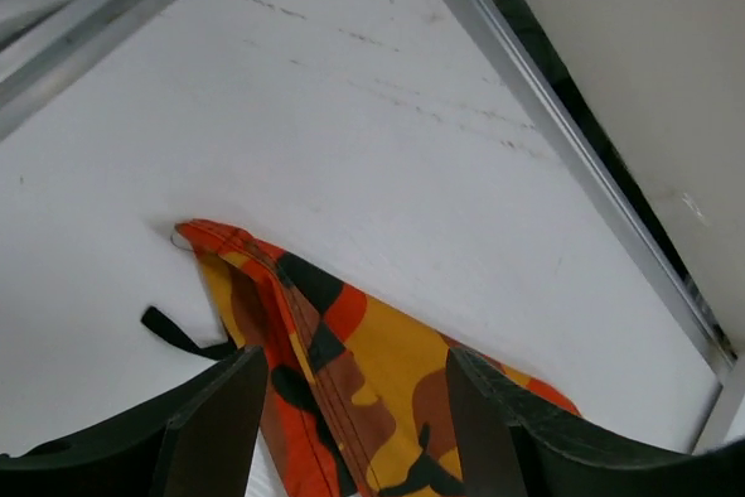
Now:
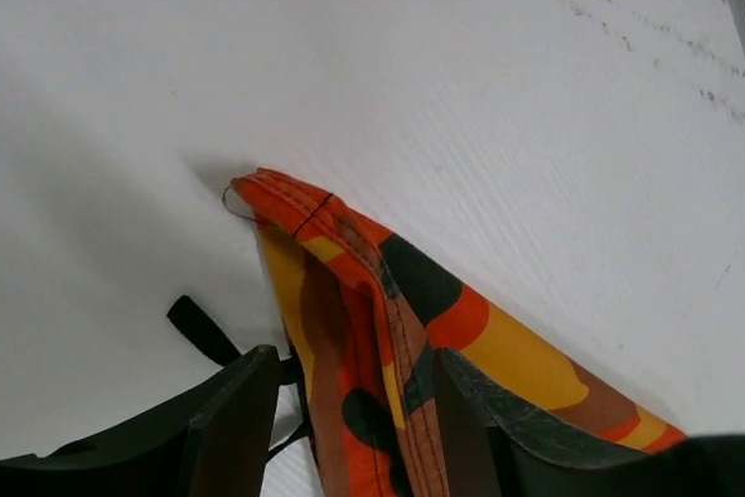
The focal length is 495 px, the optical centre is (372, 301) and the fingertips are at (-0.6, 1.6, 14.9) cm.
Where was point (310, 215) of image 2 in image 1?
[226, 240]
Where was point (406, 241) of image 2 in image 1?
[298, 256]
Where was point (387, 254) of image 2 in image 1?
[283, 263]
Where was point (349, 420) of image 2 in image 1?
[278, 388]
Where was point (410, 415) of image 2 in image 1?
[317, 373]
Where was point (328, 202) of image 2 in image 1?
[238, 233]
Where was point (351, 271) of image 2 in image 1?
[255, 271]
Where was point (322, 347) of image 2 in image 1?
[250, 334]
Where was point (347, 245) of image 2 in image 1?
[251, 255]
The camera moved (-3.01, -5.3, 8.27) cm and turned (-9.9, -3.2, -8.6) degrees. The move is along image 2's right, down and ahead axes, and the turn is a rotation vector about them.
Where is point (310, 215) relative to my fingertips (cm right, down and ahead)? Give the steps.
Match in image 1: (226, 240)
Lens distortion: small
Corrected for the turn = (226, 240) rotated by (9.9, 3.2, 8.6) degrees = (268, 132)
Shift in y = 132 − 215 = -83 px
Pixels from centre = 132 − 301 = -169 px
Depth = (focal length × move down − pixels from centre × move ahead) ÷ shift = (495 × (-5.3) − (-169) × 8.27) ÷ (-83) = (-2623.5 − (-1397.63)) ÷ (-83) = -1225.87 ÷ (-83) = 14.8 cm
Right of the camera = (x − centre x) × depth ÷ focal length = (310 − 372) × 14.8 ÷ 495 = -1.9 cm
Down from the camera = (y − centre y) × depth ÷ focal length = (215 − 301) × 14.8 ÷ 495 = -2.6 cm
From the fingertips = (right, down, depth) − fingertips = (-1.9, -2.6, 14.8) − (-0.6, 1.6, 14.9) = (-1.3, -4.2, -0.1) cm
Between the fingers? no
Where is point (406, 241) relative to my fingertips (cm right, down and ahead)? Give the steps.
Match in image 1: (298, 256)
Lens distortion: small
Corrected for the turn = (298, 256) rotated by (9.9, 3.2, 8.6) degrees = (338, 159)
Shift in y = 159 − 241 = -82 px
Pixels from centre = 159 − 301 = -142 px
Depth = (focal length × move down − pixels from centre × move ahead) ÷ shift = (495 × (-5.3) − (-142) × 8.27) ÷ (-82) = (-2623.5 − (-1174.34)) ÷ (-82) = -1449.16 ÷ (-82) = 17.7 cm
Right of the camera = (x − centre x) × depth ÷ focal length = (406 − 372) × 17.7 ÷ 495 = 1.2 cm
Down from the camera = (y − centre y) × depth ÷ focal length = (241 − 301) × 17.7 ÷ 495 = -2.1 cm
From the fingertips = (right, down, depth) − fingertips = (1.2, -2.1, 17.7) − (-0.6, 1.6, 14.9) = (1.8, -3.7, 2.8) cm
Between the fingers? no
